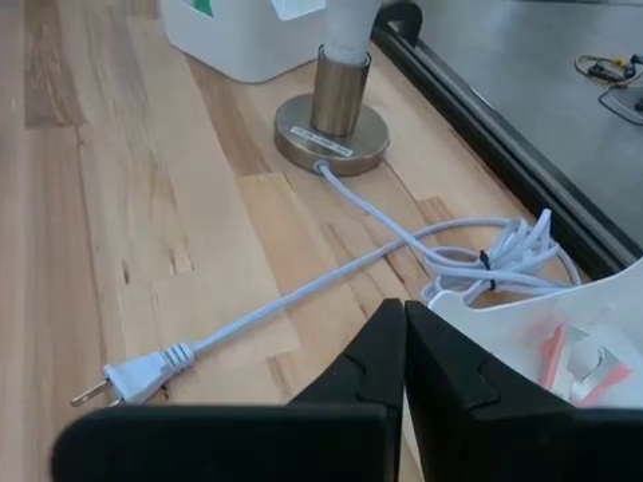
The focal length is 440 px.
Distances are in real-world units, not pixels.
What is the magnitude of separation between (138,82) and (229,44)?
0.087m

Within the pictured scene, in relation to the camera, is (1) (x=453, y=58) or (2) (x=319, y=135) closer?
(2) (x=319, y=135)

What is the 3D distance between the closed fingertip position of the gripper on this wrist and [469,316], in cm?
11.1

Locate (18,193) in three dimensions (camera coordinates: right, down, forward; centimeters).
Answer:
(-19.4, -3.1, 29.8)

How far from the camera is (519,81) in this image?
253.3 cm

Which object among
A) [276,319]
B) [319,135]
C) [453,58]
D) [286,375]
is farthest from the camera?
[453,58]

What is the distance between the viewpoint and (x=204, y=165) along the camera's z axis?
0.340 meters

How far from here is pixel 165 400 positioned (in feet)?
0.724

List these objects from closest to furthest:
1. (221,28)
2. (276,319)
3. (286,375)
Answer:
(286,375) → (276,319) → (221,28)

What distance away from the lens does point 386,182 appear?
356 mm

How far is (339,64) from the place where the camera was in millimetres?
319

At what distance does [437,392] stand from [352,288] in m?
0.211

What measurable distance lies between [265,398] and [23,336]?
0.127 metres

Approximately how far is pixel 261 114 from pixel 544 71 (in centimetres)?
289.6

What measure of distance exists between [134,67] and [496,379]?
1.456ft

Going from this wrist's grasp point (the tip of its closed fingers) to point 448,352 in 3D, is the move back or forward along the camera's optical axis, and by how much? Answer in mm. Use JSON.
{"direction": "back", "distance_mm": 36}

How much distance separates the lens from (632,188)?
1961mm

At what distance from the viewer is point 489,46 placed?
2.798m

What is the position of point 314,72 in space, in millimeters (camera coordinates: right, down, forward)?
(-6, -175, 458)

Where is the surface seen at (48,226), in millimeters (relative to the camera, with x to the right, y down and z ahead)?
(-166, -9, 283)

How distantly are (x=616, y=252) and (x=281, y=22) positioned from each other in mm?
338

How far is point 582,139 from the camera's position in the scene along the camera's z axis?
2190 mm

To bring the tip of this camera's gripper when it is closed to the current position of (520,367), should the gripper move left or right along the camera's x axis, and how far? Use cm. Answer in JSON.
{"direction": "right", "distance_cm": 9.7}

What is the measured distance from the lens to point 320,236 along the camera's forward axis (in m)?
0.307

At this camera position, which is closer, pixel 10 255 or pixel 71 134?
pixel 10 255

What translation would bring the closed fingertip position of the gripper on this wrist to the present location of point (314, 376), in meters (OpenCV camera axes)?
(-0.024, 0.055, 0.130)
